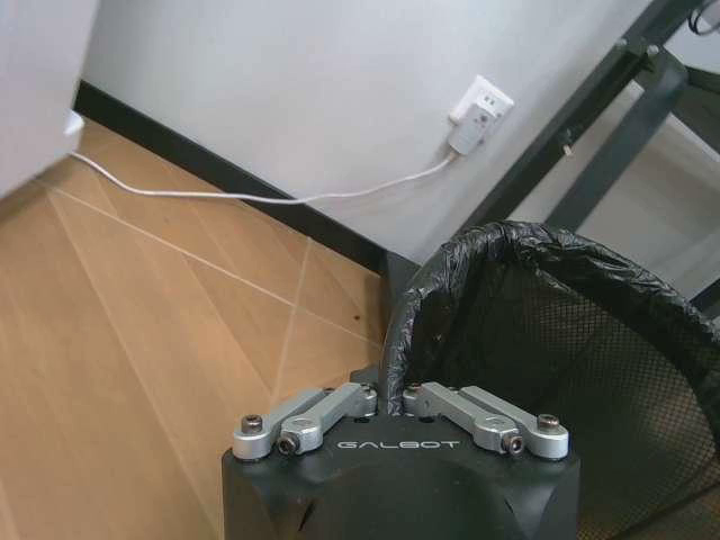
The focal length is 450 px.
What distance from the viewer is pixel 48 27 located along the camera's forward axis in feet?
1.420

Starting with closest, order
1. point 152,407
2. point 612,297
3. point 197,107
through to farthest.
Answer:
point 612,297
point 152,407
point 197,107

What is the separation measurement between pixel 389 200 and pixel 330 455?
777mm

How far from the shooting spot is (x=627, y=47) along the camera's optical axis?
23.74 inches

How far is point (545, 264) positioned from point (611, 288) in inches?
1.64

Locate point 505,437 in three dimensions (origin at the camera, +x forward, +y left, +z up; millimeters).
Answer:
(136, -44, -49)

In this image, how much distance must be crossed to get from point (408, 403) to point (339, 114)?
0.701m

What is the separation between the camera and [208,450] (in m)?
0.481

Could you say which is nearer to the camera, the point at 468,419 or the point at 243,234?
the point at 468,419

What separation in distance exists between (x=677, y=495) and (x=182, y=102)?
33.71 inches

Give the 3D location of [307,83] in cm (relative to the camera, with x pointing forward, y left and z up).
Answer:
(76.7, 9.3, 33.6)

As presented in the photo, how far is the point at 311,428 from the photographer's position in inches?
5.67

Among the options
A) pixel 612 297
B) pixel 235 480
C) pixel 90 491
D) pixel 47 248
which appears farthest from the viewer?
pixel 47 248

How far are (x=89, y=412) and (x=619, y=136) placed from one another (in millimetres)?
676

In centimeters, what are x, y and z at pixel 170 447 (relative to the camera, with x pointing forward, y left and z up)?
(46.1, 19.9, -17.7)

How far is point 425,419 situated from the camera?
0.544 ft

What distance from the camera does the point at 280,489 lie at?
12.5 centimetres

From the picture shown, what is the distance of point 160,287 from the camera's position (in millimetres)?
613

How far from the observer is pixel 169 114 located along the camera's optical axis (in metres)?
0.804

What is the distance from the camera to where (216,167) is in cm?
84.5

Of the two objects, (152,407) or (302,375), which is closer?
(152,407)

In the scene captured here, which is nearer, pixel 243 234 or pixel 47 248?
pixel 47 248

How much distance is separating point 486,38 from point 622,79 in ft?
0.737
